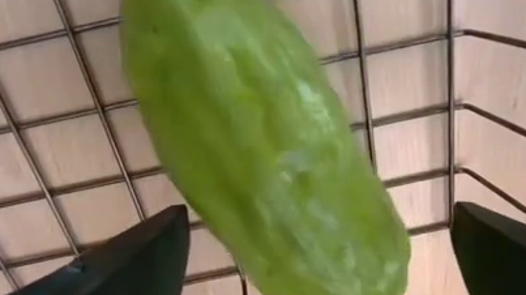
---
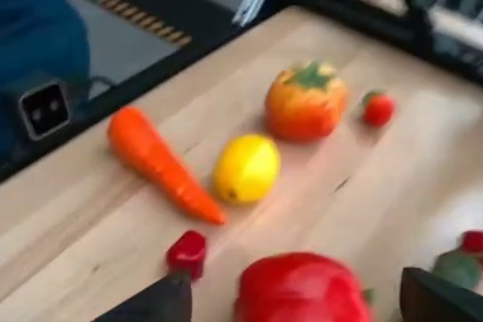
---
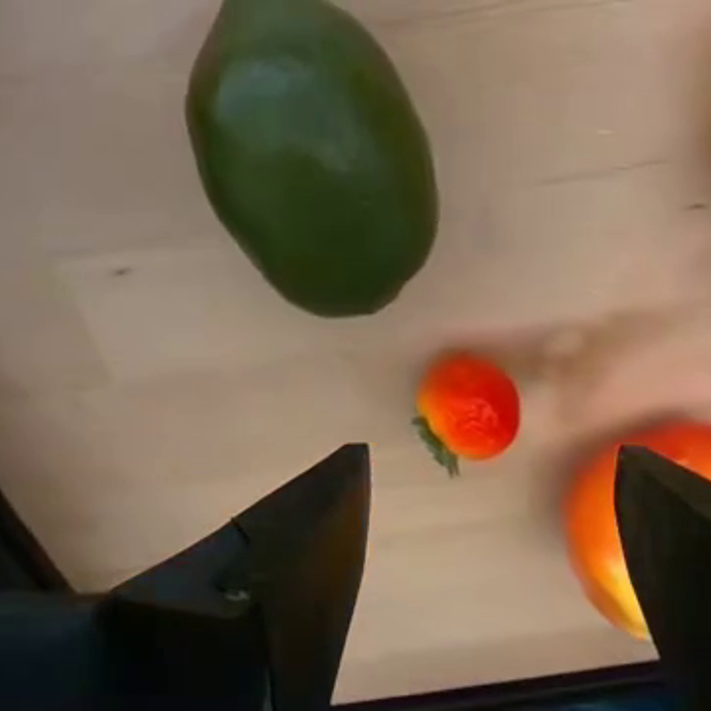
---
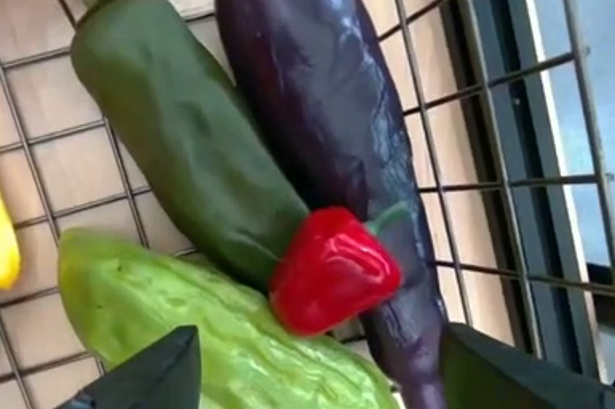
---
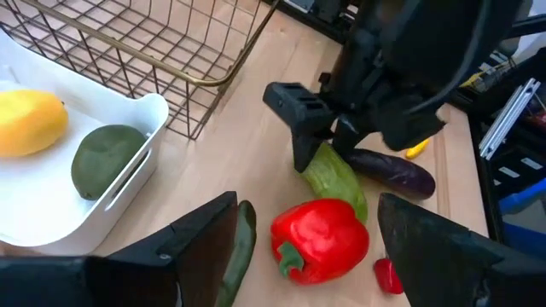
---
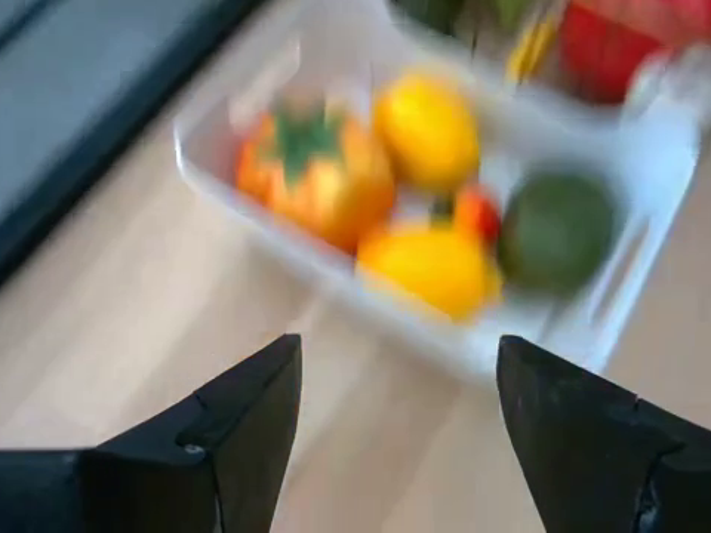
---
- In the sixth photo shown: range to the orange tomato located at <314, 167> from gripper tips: 125 millimeters
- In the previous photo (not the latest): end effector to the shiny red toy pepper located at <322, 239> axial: 98 millimeters
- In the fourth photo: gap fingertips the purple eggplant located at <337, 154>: 69 millimeters
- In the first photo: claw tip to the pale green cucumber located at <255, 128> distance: 31 millimeters
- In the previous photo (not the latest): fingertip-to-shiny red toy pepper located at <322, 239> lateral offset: Right: 29 millimeters
